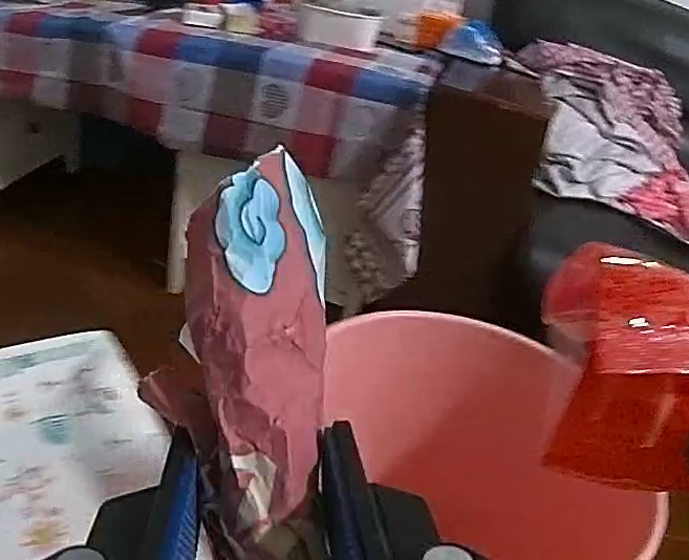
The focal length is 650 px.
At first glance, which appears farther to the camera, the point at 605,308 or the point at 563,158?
the point at 563,158

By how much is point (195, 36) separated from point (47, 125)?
2.183 ft

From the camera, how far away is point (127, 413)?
321mm

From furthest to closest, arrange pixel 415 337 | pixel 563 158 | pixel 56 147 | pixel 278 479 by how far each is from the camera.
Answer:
pixel 56 147, pixel 563 158, pixel 415 337, pixel 278 479

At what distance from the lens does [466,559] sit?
0.264 ft

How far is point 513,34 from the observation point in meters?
1.304

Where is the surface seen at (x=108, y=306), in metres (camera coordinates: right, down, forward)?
(-0.455, 0.052, 1.195)

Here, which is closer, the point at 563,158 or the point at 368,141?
the point at 368,141

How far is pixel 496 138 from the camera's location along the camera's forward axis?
0.921 metres

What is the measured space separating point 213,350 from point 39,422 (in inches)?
9.87

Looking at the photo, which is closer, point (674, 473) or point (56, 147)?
point (674, 473)

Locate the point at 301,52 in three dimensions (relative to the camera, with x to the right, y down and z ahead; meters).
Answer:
(-0.065, -0.374, 1.021)

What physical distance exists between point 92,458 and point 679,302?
26.9 cm

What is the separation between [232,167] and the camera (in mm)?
1112

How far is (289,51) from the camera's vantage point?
100.5cm

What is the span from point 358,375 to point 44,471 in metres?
0.198

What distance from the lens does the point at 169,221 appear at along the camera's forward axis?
1.528 metres

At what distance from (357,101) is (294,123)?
110 millimetres

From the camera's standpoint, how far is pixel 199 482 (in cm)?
10.5

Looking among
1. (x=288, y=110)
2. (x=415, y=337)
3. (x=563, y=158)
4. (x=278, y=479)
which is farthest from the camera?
(x=563, y=158)

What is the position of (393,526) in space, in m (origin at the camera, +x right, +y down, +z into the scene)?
(0.008, 0.036, 0.091)

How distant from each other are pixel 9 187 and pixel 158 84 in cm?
75.6

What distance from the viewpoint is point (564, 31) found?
1279mm
